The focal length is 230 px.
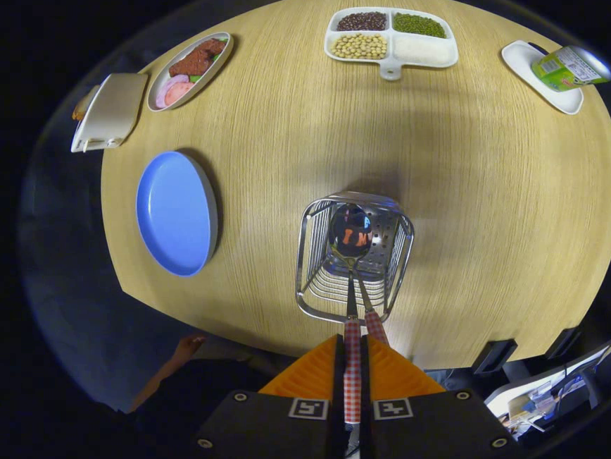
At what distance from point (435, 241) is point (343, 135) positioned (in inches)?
6.62

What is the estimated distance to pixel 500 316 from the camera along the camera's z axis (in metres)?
0.21

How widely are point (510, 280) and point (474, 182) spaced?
15.7 cm

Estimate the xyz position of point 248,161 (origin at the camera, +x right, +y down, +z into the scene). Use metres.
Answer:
(-0.074, -0.097, 0.274)

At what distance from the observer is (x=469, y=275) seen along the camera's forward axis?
218 mm

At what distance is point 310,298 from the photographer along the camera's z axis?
297 millimetres

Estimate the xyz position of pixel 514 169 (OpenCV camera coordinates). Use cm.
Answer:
(22.0, -8.4, 16.7)

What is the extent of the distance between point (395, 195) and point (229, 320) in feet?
1.16

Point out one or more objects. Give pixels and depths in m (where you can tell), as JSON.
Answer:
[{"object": "white dish", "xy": [524, 67]}, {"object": "fork", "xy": [375, 326]}, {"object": "green can", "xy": [569, 67]}, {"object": "white box", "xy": [108, 111]}, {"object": "wooden table", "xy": [495, 215], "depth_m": 0.190}, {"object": "wire cutlery holder", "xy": [376, 256]}]

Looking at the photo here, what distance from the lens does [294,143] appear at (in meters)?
0.25

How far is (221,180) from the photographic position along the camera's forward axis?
294 millimetres

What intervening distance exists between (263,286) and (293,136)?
0.23 meters

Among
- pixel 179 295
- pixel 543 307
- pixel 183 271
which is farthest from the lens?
pixel 179 295

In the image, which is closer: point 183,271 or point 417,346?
point 417,346

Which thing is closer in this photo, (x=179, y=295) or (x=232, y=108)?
(x=232, y=108)

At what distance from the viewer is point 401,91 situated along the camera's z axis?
7.45 inches

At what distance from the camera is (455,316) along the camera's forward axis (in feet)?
0.77

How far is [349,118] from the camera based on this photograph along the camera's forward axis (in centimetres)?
22.0
